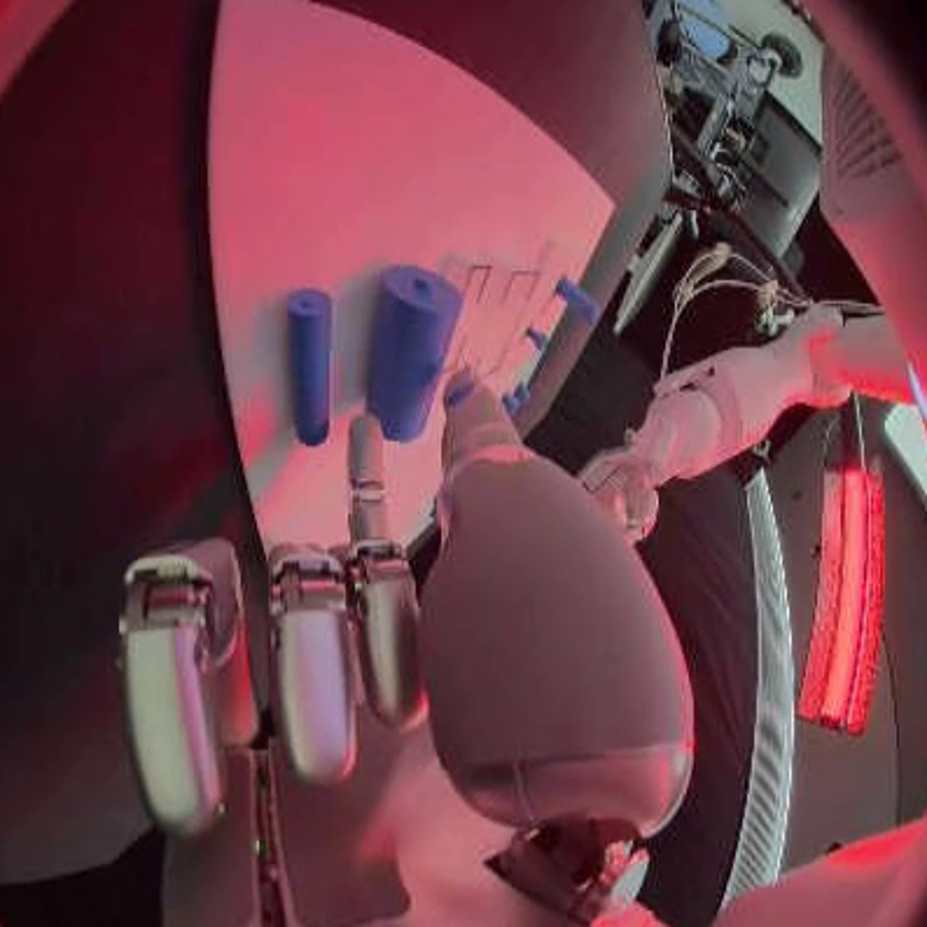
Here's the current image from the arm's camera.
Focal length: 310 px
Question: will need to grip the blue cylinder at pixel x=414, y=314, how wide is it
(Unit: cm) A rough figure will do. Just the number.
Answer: 3

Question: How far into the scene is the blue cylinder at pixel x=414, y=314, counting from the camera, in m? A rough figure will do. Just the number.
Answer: 0.11

